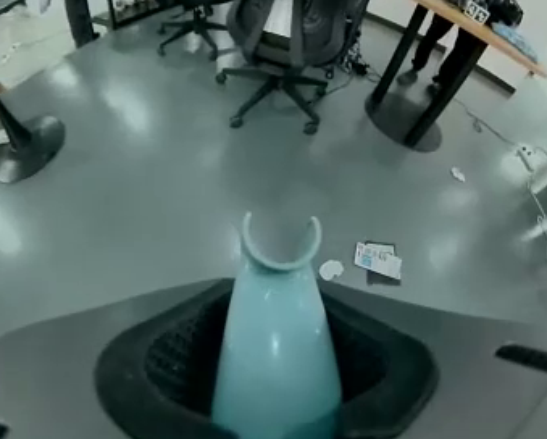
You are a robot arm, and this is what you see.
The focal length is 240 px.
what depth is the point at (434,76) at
~5.7 ft.
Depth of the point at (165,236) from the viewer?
~3.0 ft.
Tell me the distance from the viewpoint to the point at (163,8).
~5.9 ft.
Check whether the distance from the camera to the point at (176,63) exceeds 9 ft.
No.
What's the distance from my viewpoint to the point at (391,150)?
~4.3 ft.
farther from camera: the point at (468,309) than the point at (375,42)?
No.
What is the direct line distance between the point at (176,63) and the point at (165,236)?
~4.2 ft.
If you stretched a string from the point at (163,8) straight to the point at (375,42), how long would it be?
~7.7 ft.
